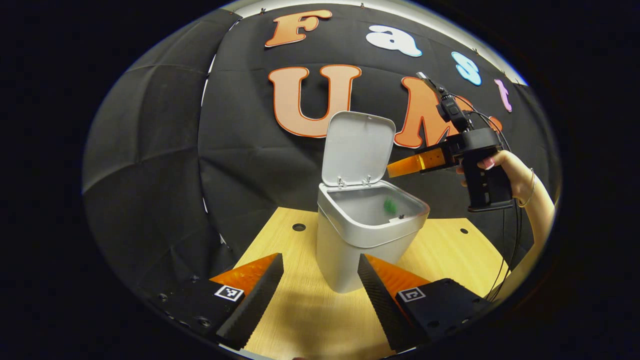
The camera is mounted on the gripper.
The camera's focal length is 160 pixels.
Using depth, how far is the square coded markers located at (229, 293) from the point at (245, 277)? [m]
=> ~0.031 m
Of the two, the square coded markers located at (229, 293) and the bin located at (367, 235), which one is farther back?
=> The bin
Which is farther from the spot the photo was taken from, the point at (245, 277) or the point at (342, 197)?
=> The point at (342, 197)
Distance of the point at (262, 199) from the lens? [m]
=> ~0.770 m
Figure out whether the point at (239, 114) or the point at (209, 171) is nearer the camera.
=> The point at (239, 114)
Can you tell if the point at (213, 150) is closer to the camera than the point at (223, 180)?
=> Yes
